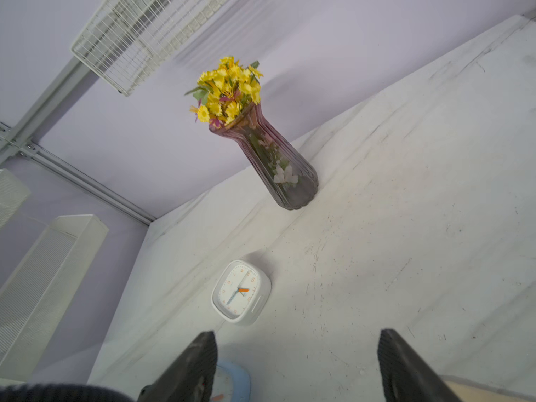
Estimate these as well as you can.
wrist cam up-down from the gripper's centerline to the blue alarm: Down: 26.6 centimetres.
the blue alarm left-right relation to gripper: Left.
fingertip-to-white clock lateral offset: Left: 9.6 centimetres.
